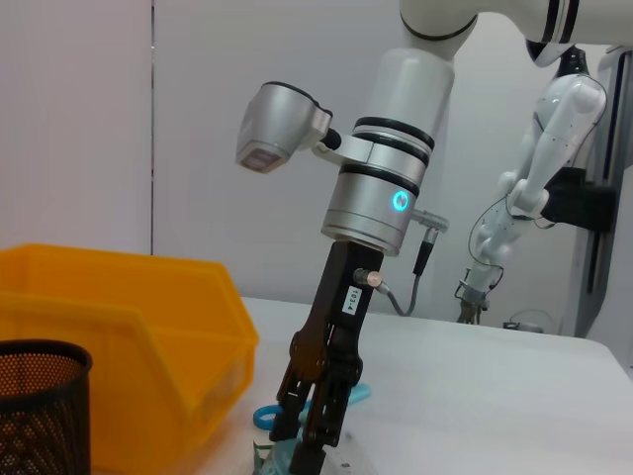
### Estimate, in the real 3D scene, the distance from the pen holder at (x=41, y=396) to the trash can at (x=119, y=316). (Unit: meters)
About 0.083 meters apart.

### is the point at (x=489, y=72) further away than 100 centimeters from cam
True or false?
True

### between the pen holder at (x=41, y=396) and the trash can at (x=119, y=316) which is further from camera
The more distant is the trash can.

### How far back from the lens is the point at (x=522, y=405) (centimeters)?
The camera is 53.3 centimeters from the point at (x=522, y=405).

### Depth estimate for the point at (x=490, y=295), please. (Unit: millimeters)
2289 millimeters or so.

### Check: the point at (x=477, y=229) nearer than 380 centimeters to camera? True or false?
True

